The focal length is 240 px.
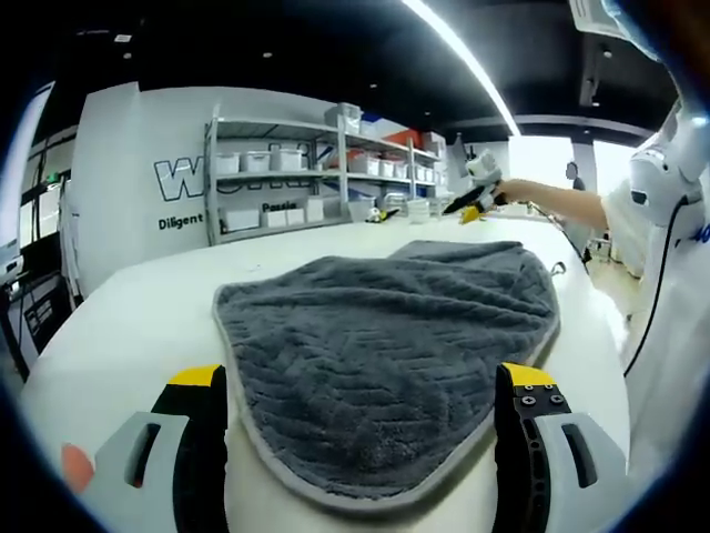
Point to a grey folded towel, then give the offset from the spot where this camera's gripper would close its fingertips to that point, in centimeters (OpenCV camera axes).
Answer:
(377, 333), offset (1.7, 0.5, 6.5)

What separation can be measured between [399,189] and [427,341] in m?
4.490

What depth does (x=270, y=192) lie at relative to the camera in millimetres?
2635

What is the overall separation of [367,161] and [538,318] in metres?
3.137

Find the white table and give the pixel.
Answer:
(122, 322)

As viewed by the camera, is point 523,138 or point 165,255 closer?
point 165,255

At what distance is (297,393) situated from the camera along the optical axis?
4.72 inches

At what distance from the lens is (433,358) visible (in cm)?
14.7

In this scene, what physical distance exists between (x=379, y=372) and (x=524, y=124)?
660.1 centimetres

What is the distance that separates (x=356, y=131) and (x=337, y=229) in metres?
2.229

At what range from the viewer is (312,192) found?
10.031 feet

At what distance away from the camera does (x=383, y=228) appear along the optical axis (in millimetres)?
1074

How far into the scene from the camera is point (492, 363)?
131 millimetres

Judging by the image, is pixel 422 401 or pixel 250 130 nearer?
pixel 422 401

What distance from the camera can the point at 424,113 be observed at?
12.697 ft

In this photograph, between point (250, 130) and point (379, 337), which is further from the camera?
point (250, 130)

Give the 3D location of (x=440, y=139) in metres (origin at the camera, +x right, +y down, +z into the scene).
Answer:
(1.978, -3.087, 4.904)

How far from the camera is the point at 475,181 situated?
0.490 metres

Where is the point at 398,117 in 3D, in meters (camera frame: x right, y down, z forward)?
(0.775, -2.960, 3.967)
